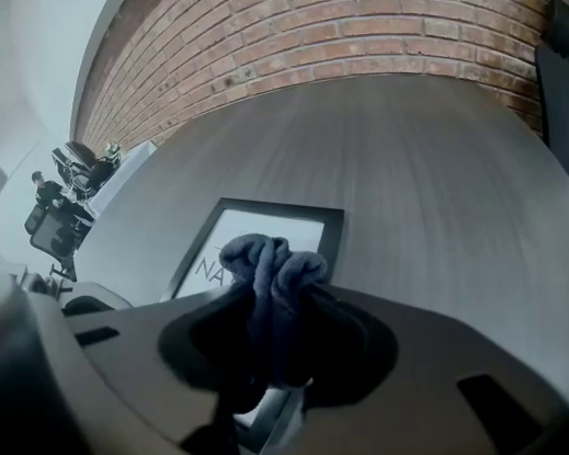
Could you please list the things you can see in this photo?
I can see a gripper, a bunched cloth, a framed white board or sign, a table, a brick wall, a chair and a person in the background.

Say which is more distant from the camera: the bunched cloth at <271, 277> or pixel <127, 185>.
Pixel <127, 185>

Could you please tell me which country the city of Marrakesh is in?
Morocco

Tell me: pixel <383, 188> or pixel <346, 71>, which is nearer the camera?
Pixel <383, 188>

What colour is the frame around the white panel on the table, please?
The frame is black.

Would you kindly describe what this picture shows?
A gripper is holding a bunched cloth over a dark-framed white panel with writing on it, which lies on a table beside a brick wall.

